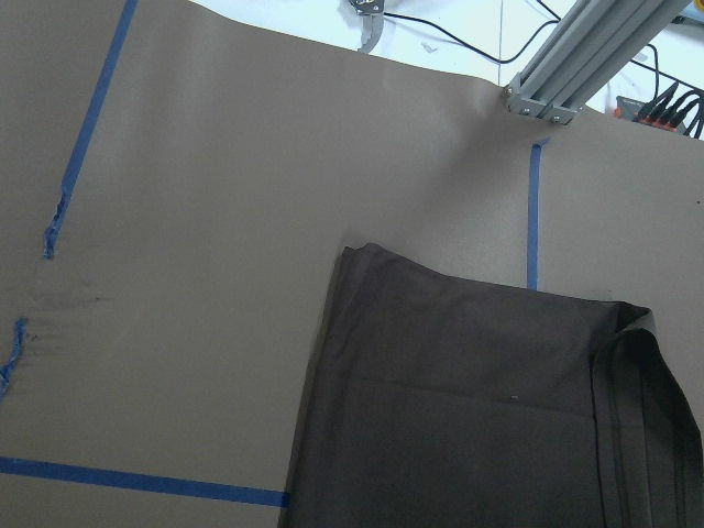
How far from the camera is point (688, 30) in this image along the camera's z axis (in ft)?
2.485

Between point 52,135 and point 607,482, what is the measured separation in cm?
53.2

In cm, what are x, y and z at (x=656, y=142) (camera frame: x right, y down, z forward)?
(32.0, -13.1, 53.8)

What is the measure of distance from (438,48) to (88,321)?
0.519 metres

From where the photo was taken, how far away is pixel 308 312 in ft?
1.351

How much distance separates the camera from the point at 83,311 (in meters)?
0.379

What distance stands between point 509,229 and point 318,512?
0.289 metres

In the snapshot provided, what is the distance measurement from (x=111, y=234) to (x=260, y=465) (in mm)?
210

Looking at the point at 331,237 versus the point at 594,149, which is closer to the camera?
the point at 331,237

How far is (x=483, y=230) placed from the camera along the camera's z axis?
1.527ft

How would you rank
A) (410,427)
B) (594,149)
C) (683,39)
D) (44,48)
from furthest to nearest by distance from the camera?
(683,39) > (594,149) > (44,48) > (410,427)

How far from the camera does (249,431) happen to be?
0.376 m

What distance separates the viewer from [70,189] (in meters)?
0.404

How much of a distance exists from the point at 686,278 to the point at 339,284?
0.342m

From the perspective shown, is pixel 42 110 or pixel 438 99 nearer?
pixel 42 110

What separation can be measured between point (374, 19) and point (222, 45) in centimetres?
23.6

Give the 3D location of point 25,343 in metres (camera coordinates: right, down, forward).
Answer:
(-0.234, 0.055, 0.365)

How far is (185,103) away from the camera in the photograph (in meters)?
0.445

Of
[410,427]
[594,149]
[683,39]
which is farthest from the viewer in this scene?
[683,39]

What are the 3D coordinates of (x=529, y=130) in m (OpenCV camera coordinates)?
(0.176, -0.136, 0.508)

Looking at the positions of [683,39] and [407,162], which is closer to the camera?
[407,162]

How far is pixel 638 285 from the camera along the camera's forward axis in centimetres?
48.0

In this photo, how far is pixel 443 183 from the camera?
0.472 metres
